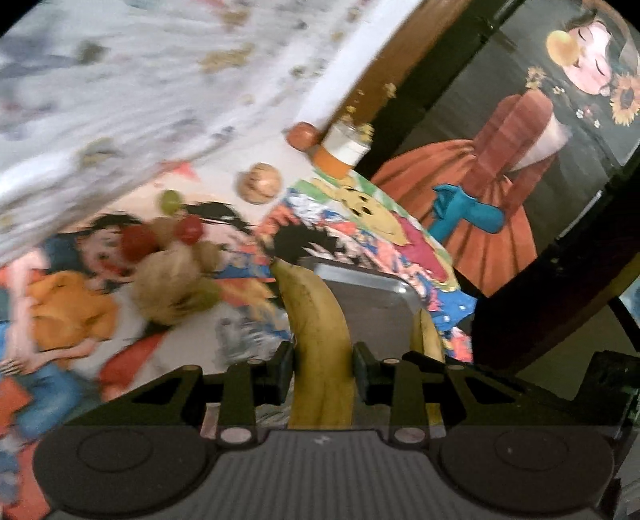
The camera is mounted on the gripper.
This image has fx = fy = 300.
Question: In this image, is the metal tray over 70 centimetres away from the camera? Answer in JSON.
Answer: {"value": false}

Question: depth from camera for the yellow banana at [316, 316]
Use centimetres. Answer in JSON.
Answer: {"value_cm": 14.4}

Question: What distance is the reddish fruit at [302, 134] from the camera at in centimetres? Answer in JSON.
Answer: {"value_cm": 54.9}

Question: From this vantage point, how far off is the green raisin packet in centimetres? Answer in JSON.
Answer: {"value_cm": null}

